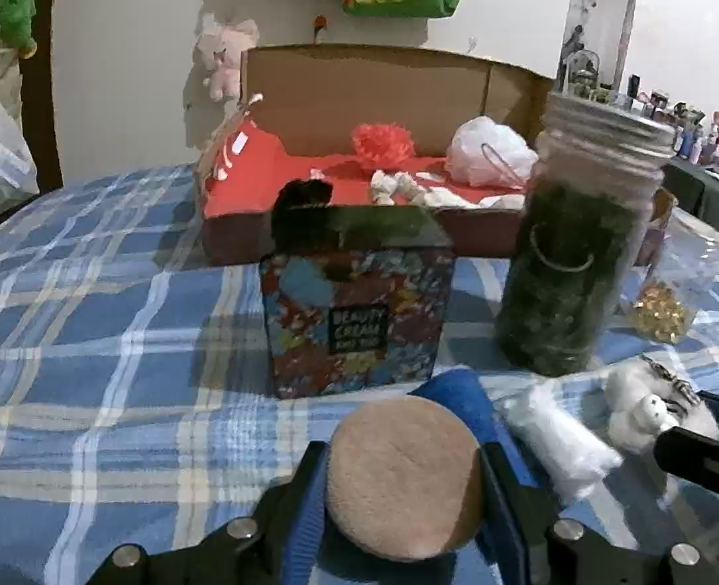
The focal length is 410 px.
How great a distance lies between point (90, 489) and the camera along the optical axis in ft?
0.377

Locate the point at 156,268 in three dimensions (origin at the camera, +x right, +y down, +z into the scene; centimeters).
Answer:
(-13.5, -1.9, 24.7)

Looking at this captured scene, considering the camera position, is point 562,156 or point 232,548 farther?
point 562,156

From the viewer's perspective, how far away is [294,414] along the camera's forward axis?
0.153 metres

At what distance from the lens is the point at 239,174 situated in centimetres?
31.9

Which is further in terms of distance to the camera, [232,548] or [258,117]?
[258,117]

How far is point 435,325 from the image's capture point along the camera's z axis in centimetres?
15.8

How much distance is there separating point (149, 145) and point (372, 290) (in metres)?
1.389

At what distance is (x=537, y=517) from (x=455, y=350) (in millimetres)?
122

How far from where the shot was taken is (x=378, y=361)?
6.36 inches

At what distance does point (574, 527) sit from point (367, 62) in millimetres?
473

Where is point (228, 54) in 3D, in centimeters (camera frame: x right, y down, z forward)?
(-39.4, -70.2, 99.7)

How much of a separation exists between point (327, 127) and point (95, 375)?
37.9 cm

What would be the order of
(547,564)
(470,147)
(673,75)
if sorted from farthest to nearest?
1. (673,75)
2. (470,147)
3. (547,564)

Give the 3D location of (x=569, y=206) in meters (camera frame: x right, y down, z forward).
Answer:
(0.081, -0.036, 0.143)

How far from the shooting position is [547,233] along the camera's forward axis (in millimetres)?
155

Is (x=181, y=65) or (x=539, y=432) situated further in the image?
(x=181, y=65)

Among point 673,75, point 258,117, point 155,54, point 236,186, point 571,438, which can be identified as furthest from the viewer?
point 673,75

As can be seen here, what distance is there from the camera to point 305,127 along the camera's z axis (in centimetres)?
44.9

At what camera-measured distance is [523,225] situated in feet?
0.562

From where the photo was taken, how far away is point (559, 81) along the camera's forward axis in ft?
3.960

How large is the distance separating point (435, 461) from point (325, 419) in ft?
0.185

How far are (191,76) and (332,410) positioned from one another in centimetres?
132.3
